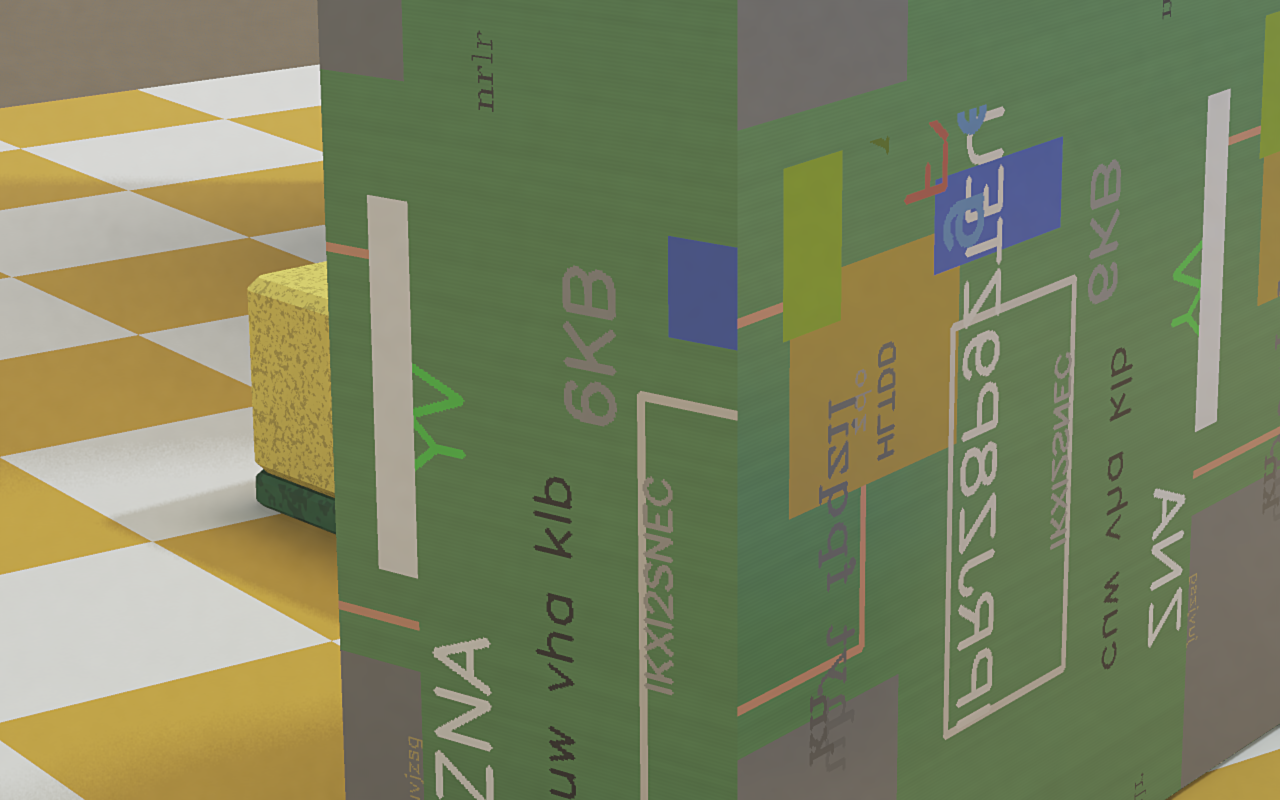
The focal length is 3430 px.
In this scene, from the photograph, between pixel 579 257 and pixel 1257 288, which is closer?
pixel 579 257

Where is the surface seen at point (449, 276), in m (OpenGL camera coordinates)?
(-0.022, 0.014, -0.390)

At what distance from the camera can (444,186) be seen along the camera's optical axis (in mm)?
387

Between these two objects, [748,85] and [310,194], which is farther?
[310,194]

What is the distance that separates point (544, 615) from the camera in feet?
1.29

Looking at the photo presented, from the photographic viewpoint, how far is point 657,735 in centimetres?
38.7

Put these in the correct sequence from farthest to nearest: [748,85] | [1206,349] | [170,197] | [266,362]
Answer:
[170,197] > [266,362] > [1206,349] > [748,85]

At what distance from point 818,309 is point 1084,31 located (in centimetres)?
6.1

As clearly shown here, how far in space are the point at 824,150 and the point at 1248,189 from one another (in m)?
0.10

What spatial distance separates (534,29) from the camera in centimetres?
37.4

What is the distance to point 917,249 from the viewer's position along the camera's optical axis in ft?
1.29

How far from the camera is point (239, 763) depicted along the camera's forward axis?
1.594 feet

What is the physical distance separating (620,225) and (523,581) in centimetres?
4.6

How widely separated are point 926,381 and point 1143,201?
0.05 metres

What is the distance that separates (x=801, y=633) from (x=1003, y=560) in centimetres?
4.4

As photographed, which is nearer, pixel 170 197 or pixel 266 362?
pixel 266 362

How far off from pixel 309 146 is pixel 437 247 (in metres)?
0.49

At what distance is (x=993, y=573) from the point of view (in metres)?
0.42

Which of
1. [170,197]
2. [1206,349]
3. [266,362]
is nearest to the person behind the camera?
[1206,349]

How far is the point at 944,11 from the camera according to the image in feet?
1.28

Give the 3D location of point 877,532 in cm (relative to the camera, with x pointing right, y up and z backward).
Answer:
(2.7, -1.5, -39.7)

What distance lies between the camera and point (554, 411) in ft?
1.26

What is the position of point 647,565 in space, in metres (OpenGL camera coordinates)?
(0.001, -0.018, -0.382)
